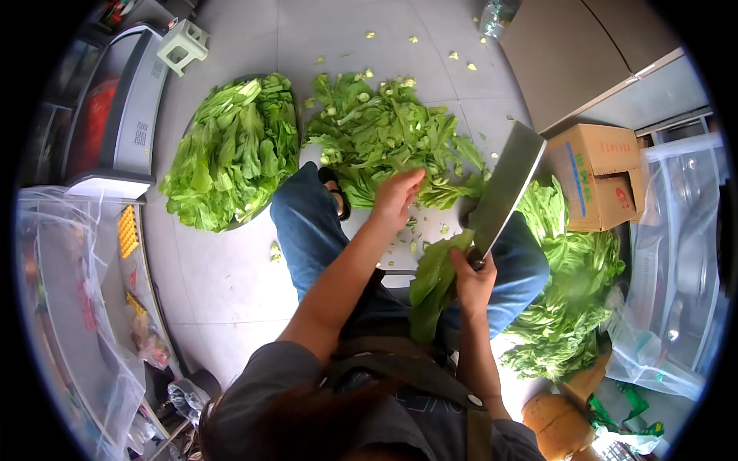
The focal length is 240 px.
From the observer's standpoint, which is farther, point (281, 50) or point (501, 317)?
point (281, 50)

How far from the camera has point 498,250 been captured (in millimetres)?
574

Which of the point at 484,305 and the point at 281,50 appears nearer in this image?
the point at 484,305

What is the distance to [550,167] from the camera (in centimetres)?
77.7

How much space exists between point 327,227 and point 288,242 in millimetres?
90

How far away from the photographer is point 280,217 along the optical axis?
0.47 m

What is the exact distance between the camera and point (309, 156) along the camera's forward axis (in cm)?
90.8

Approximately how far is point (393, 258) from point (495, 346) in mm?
621

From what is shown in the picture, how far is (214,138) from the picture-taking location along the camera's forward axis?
0.53 meters

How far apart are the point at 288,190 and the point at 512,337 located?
1.02m

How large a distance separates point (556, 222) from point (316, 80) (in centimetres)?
118.9

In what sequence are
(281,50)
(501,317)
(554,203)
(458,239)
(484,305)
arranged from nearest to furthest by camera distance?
(484,305) → (458,239) → (501,317) → (554,203) → (281,50)

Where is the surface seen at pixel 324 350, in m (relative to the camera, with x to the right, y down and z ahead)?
(-0.069, 0.153, 0.290)

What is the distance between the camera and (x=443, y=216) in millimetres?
880

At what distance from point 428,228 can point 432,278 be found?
54.4 centimetres

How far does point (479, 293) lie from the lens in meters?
0.32

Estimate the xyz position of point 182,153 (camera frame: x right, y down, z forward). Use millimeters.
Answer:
(-605, -263, 519)

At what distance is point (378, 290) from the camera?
520 millimetres

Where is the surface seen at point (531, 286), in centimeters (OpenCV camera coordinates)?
(37.5, 11.9, 46.8)

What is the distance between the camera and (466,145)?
0.86 m

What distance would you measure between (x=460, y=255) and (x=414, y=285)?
9.0cm

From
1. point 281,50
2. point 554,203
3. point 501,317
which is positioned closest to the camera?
point 501,317
